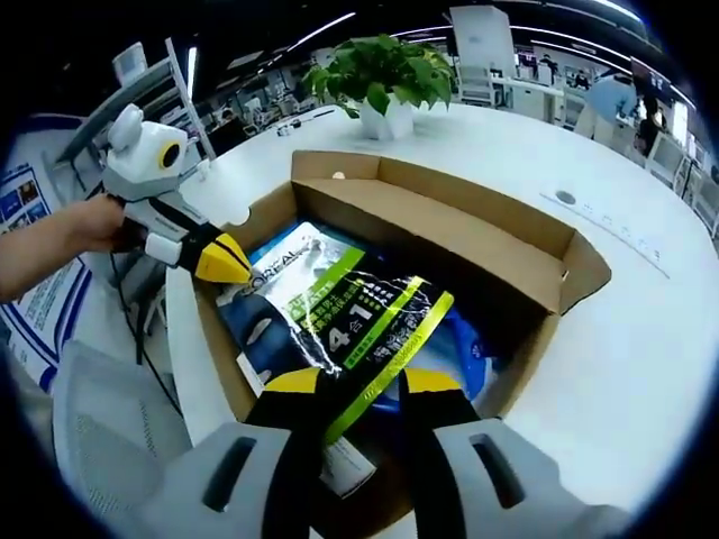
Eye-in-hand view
estimated 3D distance, the spot at [225, 186] to the spot at [188, 329] ... 55.7 cm
distance camera to the spot at [225, 186] ... 65.2 cm
extra camera distance the spot at [188, 329] compared to the spot at [447, 225] ... 6.7 cm
